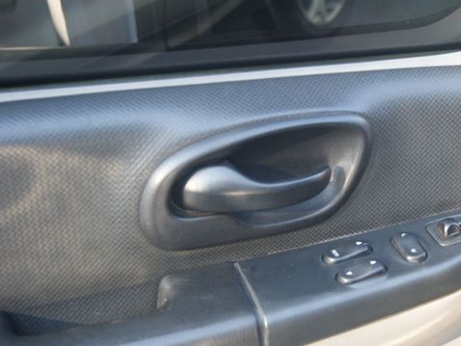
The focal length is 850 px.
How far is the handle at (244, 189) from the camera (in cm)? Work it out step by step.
Edge pixels: (181, 189), (324, 188)
Real size: about 11.5 cm
Apparent size = sqrt((324 - 181)^2 + (189 - 188)^2) = 143 px
Distance = focal length * real size / apparent size = 850 * 11.5 / 143 = 68.4 cm
